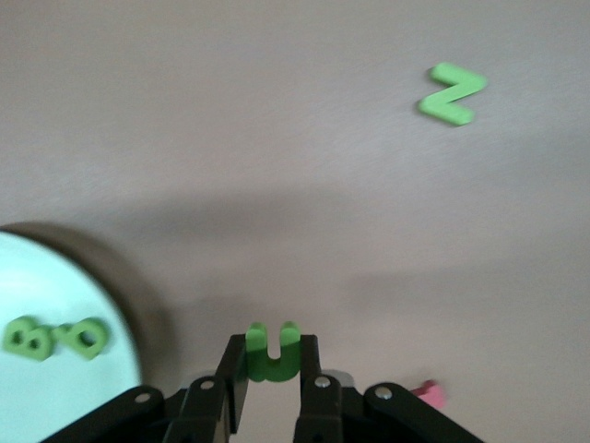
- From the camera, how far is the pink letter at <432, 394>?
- around 23.7 centimeters
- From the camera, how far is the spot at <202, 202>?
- around 23.5 centimeters
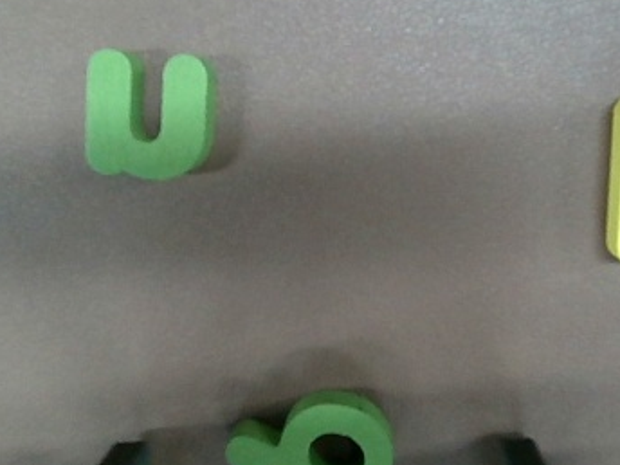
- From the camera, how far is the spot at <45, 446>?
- around 15.8 centimeters
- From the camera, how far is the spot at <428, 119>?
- around 13.6 centimeters
